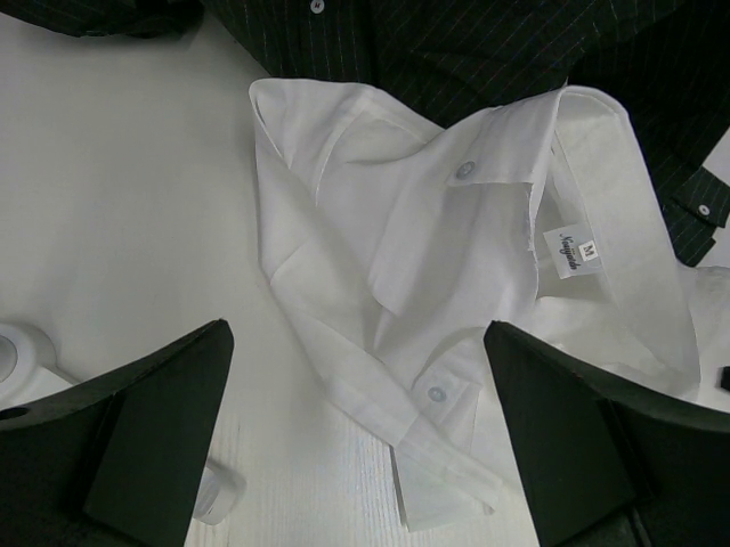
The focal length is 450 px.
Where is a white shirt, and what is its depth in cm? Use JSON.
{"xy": [399, 222], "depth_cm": 28.5}
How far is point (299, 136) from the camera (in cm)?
30.7
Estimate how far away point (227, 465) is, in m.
0.319
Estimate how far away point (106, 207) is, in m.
0.361
